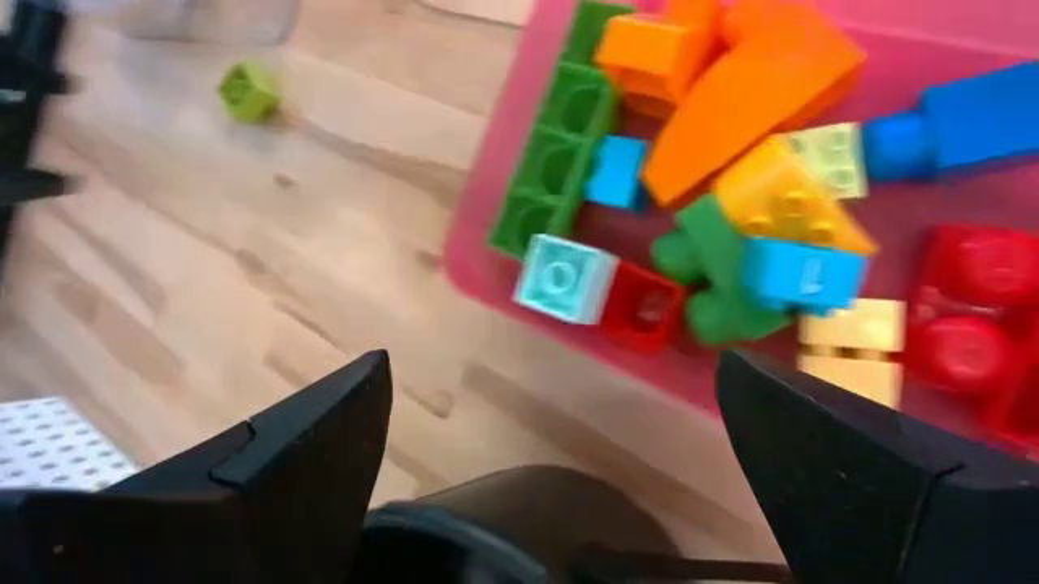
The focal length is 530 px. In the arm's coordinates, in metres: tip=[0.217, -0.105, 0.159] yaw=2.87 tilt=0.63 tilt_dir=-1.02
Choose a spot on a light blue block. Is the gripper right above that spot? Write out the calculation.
Light blue block: at (569, 268)
Spot straight below the gripper: (699, 346)
Offset right in the picture: about -0.043 m
Offset up in the picture: about 0.035 m
Picture right, in the arm's axes = (cos(yaw), sin(yaw)) = (cos(2.87), sin(2.87)) = (-0.963, 0.268)
Picture up, in the arm's axes = (-sin(yaw), cos(yaw)) = (-0.268, -0.963)
Move = offset right * picture right + offset up * picture up = -0.043 * (-0.963, 0.268) + 0.035 * (-0.268, -0.963) = (0.032, -0.045) m
Goal = tip + move = (0.217, -0.105) + (0.032, -0.045) = (0.249, -0.150) m
Distance to move = sqrt(0.032^2 + (-0.045)^2) = 0.055 m
Lined up (within 0.02 m)? 0.055 >= 0.02, so no
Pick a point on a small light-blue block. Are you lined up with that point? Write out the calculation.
Small light-blue block: at (802, 276)
Spot straight below the gripper: (699, 346)
Offset right in the picture: about 0.045 m
Offset up in the picture: about 0.028 m
Picture right, in the arm's axes = (cos(yaw), sin(yaw)) = (cos(2.87), sin(2.87)) = (-0.963, 0.268)
Picture up, in the arm's axes = (-sin(yaw), cos(yaw)) = (-0.268, -0.963)
Move = offset right * picture right + offset up * picture up = 0.045 * (-0.963, 0.268) + 0.028 * (-0.268, -0.963) = (-0.051, -0.015) m
Goal = tip + move = (0.217, -0.105) + (-0.051, -0.015) = (0.166, -0.120) m
Distance to move = sqrt((-0.051)^2 + (-0.015)^2) = 0.053 m
Lined up (within 0.02 m)? 0.053 >= 0.02, so no
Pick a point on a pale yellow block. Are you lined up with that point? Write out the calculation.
Pale yellow block: at (870, 378)
Spot straight below the gripper: (699, 346)
Offset right in the picture: about 0.068 m
Offset up in the picture: about -0.009 m
Picture right, in the arm's axes = (cos(yaw), sin(yaw)) = (cos(2.87), sin(2.87)) = (-0.963, 0.268)
Picture up, in the arm's axes = (-sin(yaw), cos(yaw)) = (-0.268, -0.963)
Move = offset right * picture right + offset up * picture up = 0.068 * (-0.963, 0.268) + (-0.009) * (-0.268, -0.963) = (-0.063, 0.027) m
Goal = tip + move = (0.217, -0.105) + (-0.063, 0.027) = (0.154, -0.078) m
Distance to move = sqrt((-0.063)^2 + 0.027^2) = 0.069 m
Lined up (within 0.02 m)? 0.069 >= 0.02, so no
